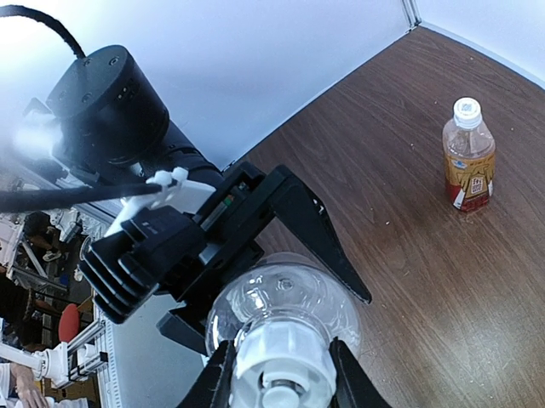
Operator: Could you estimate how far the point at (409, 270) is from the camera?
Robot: 377 mm.
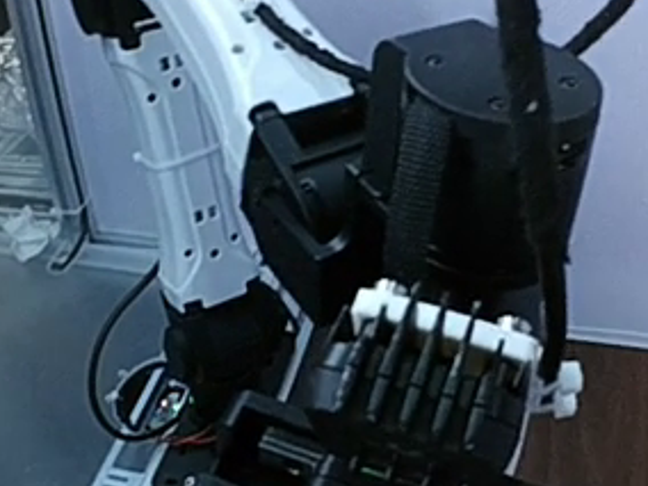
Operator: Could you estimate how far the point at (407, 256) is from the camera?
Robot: 224 mm.
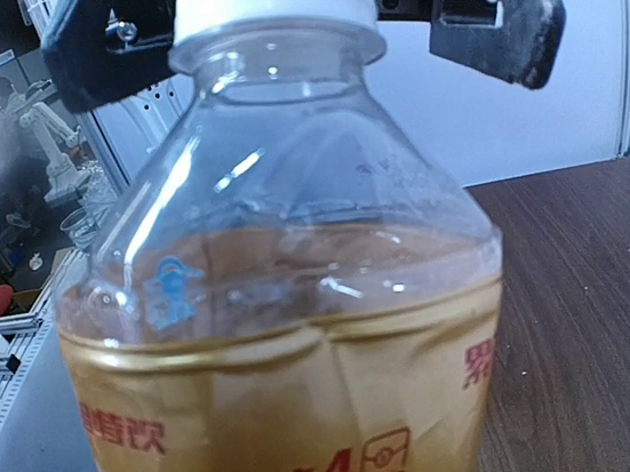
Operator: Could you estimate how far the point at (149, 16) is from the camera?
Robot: 93 mm.
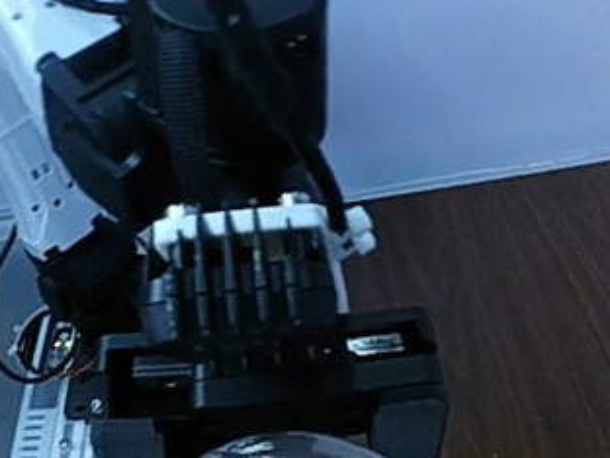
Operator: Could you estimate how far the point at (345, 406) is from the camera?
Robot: 177 mm.
